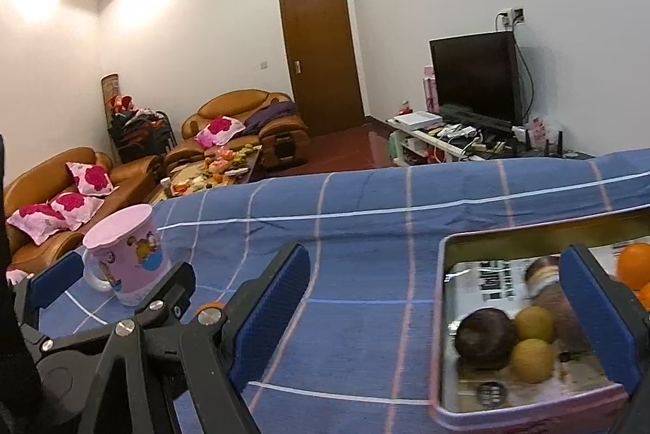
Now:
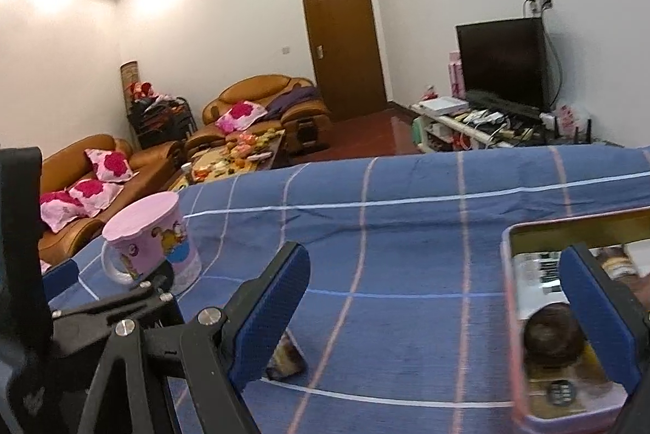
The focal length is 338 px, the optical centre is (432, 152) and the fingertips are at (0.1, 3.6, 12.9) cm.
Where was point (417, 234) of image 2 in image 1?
[367, 244]
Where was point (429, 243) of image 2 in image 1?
[377, 252]
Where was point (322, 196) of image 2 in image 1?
[282, 209]
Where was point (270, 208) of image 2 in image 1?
[235, 220]
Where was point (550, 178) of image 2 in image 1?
[494, 190]
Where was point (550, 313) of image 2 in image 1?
[478, 318]
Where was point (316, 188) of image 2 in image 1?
[277, 201]
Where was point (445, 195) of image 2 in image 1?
[393, 208]
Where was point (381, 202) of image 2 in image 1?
[334, 215]
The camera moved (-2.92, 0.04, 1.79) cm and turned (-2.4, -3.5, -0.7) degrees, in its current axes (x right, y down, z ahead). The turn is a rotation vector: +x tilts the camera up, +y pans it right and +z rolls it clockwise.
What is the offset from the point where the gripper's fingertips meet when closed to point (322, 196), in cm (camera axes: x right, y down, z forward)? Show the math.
In image 1: (282, 209)
Lens distortion: too large to triangulate
Depth ≈ 31.7 cm
Right of the camera ≈ -10.7 cm
Down from the camera ≈ 4.3 cm
Offset = (right, down, depth) − fingertips = (-10.7, 4.3, 31.7) − (0.1, 3.6, 12.9) = (-10.8, 0.7, 18.8) cm
If I closed now, would that point be between the fingertips? no
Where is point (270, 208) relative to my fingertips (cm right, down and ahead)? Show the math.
In image 1: (235, 220)
Lens distortion: too large to triangulate
Depth ≈ 32.5 cm
Right of the camera ≈ -17.1 cm
Down from the camera ≈ 5.9 cm
Offset = (right, down, depth) − fingertips = (-17.1, 5.9, 32.5) − (0.1, 3.6, 12.9) = (-17.2, 2.3, 19.6) cm
If I closed now, would that point be between the fingertips? no
